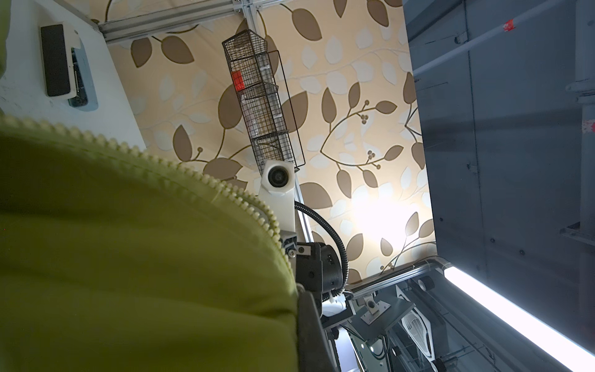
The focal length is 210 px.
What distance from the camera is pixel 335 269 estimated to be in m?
0.30

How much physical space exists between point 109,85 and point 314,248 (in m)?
0.67

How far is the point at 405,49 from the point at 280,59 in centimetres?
45.3

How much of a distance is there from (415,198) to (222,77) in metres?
0.84

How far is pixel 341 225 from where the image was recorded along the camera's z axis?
0.81 metres

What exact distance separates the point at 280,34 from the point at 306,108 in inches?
9.19

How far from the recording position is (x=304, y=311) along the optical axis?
0.255ft

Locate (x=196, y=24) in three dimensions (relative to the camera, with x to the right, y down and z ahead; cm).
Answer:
(-31.5, -47.2, 64.7)

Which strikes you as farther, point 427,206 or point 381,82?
point 427,206

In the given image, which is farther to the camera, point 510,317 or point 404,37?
point 404,37

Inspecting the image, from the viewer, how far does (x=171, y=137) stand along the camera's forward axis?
2.268 feet

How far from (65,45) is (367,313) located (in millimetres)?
1130

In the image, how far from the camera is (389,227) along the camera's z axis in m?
0.85

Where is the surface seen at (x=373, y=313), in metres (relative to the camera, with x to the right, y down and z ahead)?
(0.307, 0.479, 0.835)

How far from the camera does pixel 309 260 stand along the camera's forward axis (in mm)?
234

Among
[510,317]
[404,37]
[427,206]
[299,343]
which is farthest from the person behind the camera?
[427,206]

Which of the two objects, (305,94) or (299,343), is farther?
(305,94)

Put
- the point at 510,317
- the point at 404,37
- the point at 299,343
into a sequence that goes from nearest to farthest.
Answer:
the point at 299,343
the point at 510,317
the point at 404,37

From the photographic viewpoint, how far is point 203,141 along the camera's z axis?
707mm

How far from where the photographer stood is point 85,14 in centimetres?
53.5

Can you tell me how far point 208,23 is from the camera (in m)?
0.65

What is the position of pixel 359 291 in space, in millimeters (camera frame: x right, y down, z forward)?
(250, 399, 839)

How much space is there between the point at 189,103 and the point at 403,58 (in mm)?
765
